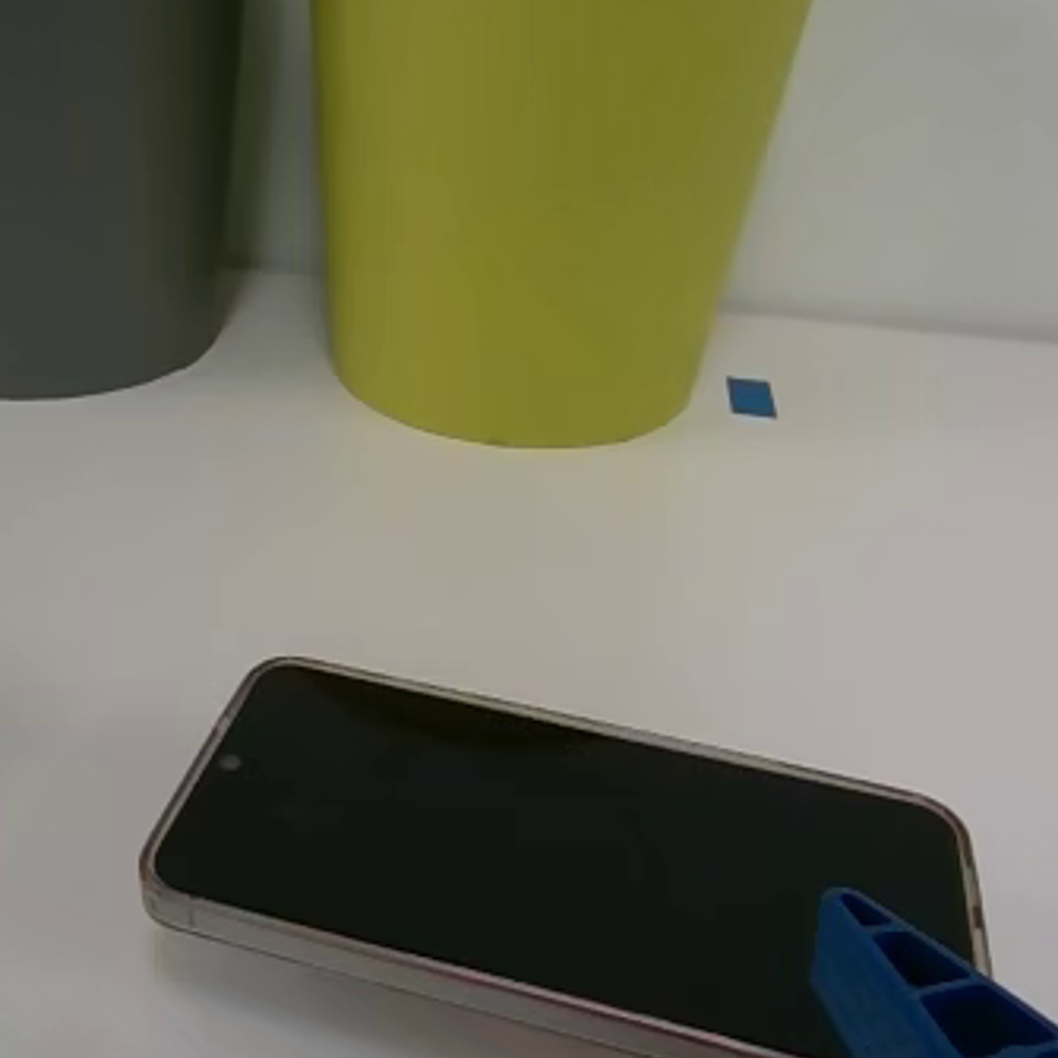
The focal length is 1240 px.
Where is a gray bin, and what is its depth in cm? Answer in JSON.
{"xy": [1, 42], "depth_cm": 41.9}
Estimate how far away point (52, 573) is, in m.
0.397
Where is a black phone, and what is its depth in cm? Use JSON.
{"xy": [573, 835], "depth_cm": 25.7}
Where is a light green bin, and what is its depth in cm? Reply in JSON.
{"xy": [573, 90], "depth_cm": 40.2}
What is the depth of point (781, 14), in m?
0.411
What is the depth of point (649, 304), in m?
0.458
